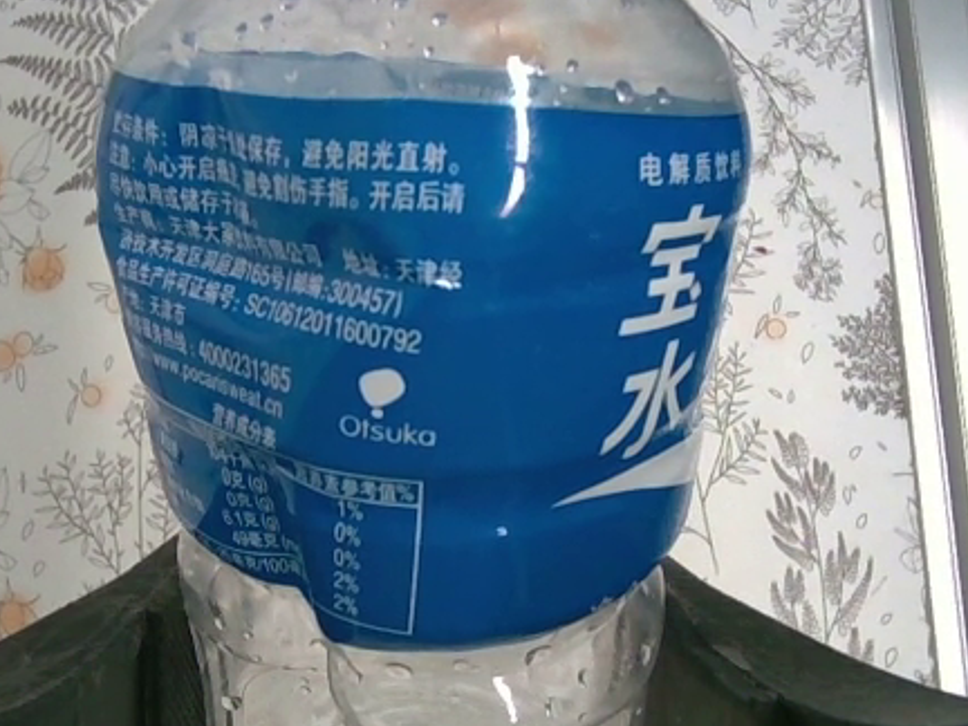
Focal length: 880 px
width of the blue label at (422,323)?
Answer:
Roughly 52 mm.
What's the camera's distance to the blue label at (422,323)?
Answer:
Roughly 65 mm.
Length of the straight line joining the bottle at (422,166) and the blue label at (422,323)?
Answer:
Roughly 11 mm.
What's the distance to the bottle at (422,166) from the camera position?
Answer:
Roughly 61 mm.
